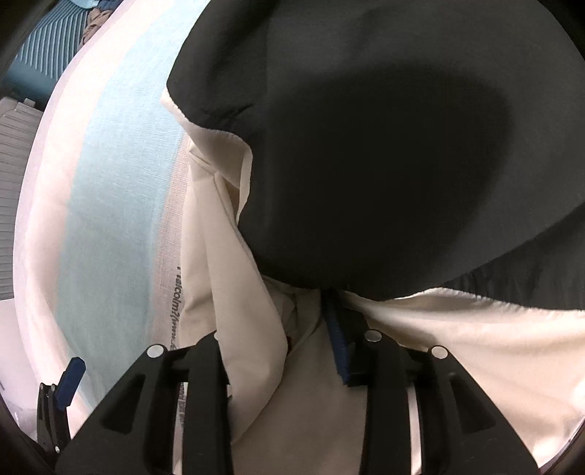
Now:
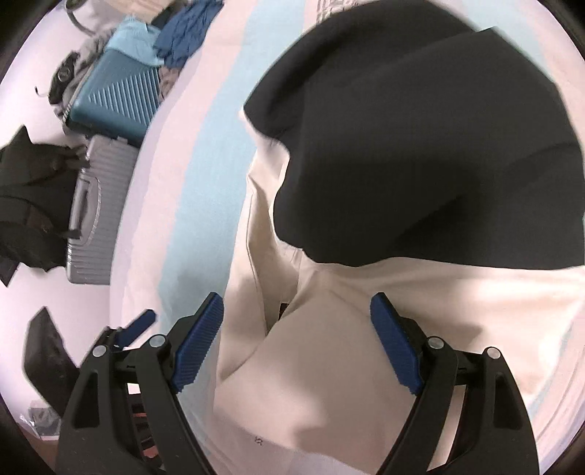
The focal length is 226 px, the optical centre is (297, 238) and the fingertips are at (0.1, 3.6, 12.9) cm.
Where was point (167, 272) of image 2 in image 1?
[62, 293]
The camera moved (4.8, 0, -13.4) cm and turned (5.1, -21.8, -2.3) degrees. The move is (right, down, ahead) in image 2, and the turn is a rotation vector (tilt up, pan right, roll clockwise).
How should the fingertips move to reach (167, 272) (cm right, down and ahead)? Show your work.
Same point in image 1: (62, 293)
Lens distortion: too large to triangulate
Estimated depth ≈ 30.3 cm
Right of the camera ≈ -20.0 cm
Down from the camera ≈ 5.2 cm
From the fingertips = (right, down, depth) − fingertips = (-20.0, 5.2, 30.3) − (0.1, 3.6, 12.9) = (-20.1, 1.6, 17.4) cm
Between the fingers? no
